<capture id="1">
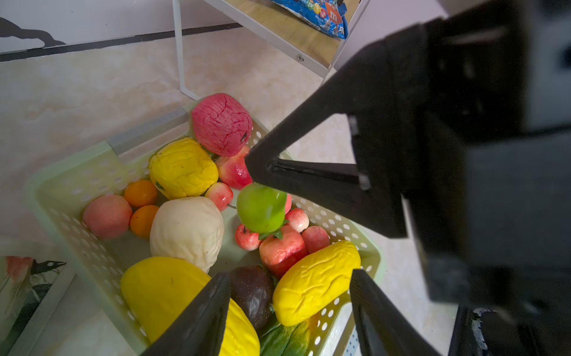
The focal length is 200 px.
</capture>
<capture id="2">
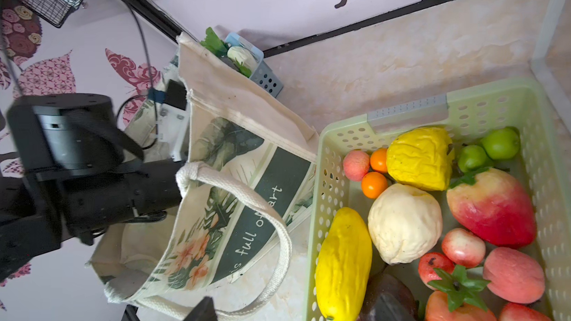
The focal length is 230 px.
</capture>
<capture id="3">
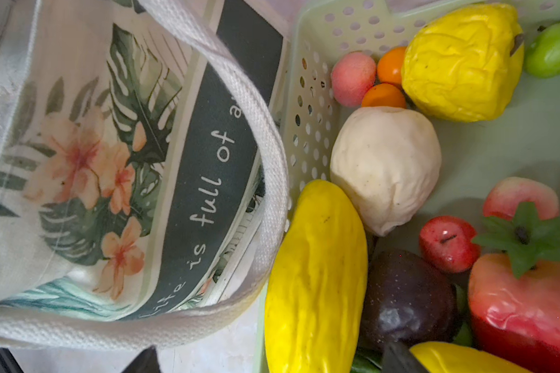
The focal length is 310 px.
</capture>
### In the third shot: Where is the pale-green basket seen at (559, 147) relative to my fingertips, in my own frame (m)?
0.186 metres right, 0.019 metres up, 0.122 metres forward

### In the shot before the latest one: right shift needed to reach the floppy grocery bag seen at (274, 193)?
no

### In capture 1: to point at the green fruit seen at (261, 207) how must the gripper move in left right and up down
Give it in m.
0.014 metres left, 0.019 metres up

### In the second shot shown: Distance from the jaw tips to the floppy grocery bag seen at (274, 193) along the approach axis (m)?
0.192 metres

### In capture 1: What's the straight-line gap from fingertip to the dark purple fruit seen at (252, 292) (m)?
0.123 metres

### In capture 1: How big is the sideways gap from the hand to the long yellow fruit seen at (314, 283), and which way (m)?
0.028 metres right

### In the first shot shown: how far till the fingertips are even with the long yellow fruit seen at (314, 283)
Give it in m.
0.069 metres

